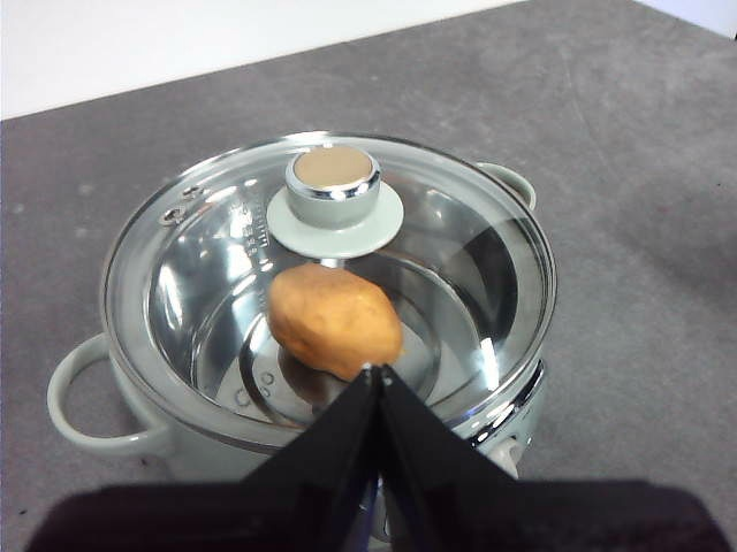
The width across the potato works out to 6.2 centimeters.
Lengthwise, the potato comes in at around 8.8 centimeters.
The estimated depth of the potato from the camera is 29.6 centimeters.
